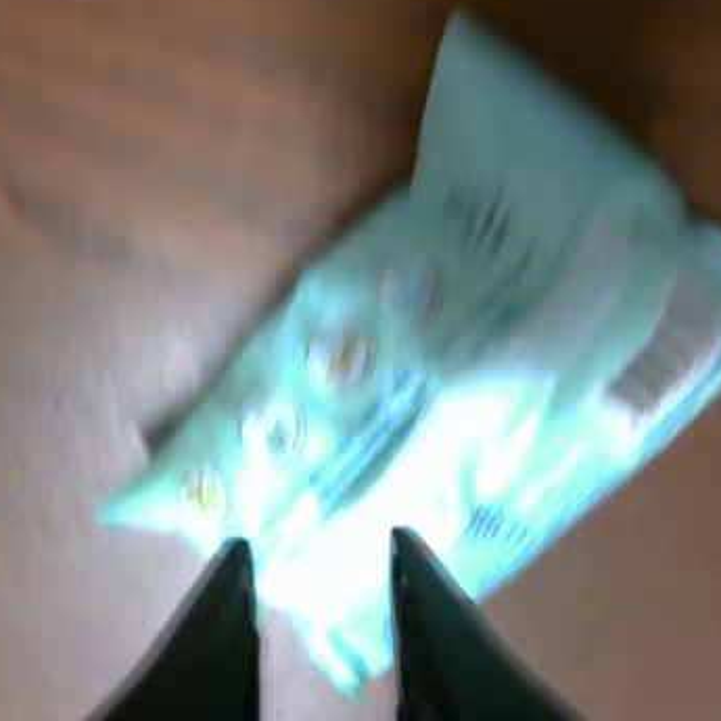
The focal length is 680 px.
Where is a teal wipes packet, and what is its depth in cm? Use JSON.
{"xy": [529, 316], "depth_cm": 12.7}
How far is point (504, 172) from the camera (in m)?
0.124
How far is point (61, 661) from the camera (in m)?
0.186
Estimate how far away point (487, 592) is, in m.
0.162
